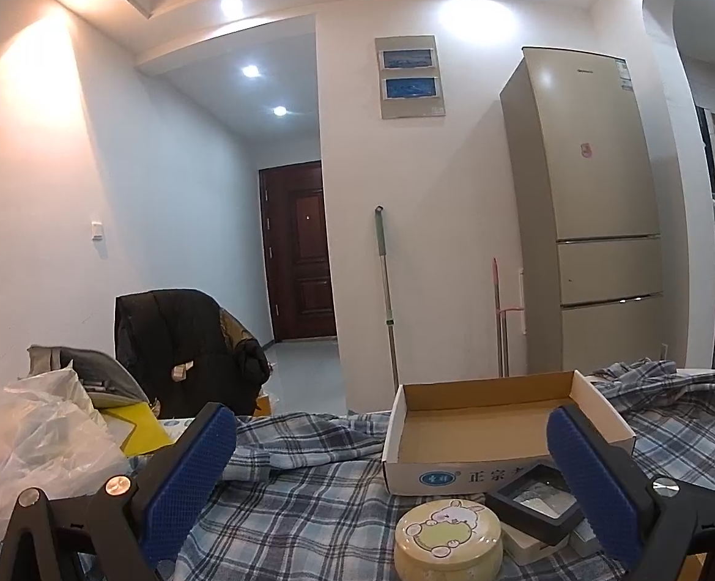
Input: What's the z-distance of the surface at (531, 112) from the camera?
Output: 129 centimeters
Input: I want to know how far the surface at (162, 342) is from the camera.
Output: 137 centimeters
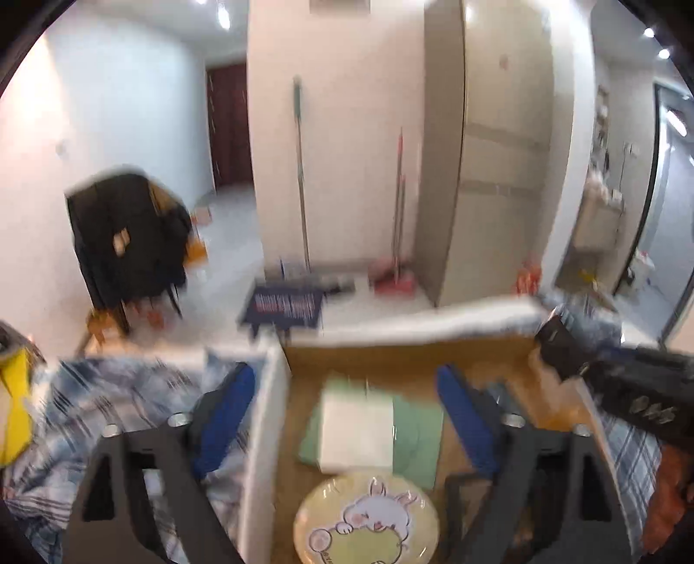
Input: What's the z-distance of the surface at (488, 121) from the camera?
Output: 81 centimeters
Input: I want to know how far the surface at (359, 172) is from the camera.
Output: 136 centimeters
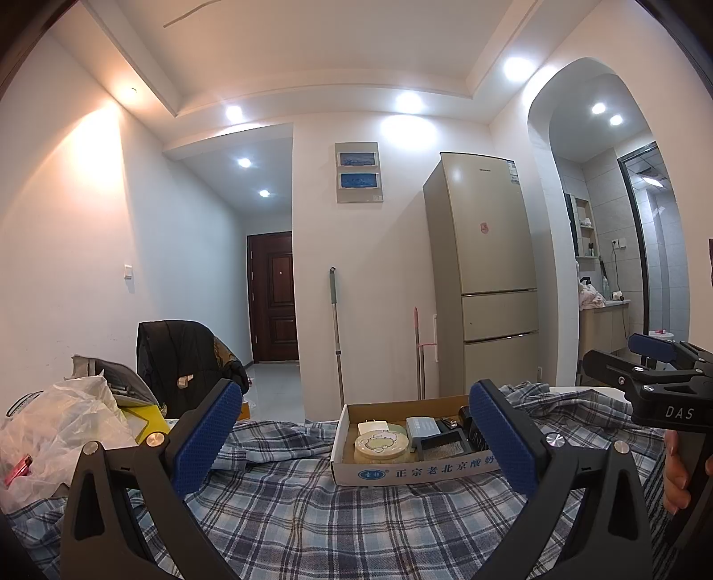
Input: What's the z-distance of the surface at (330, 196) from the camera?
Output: 183 centimeters
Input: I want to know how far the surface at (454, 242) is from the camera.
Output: 139 centimeters
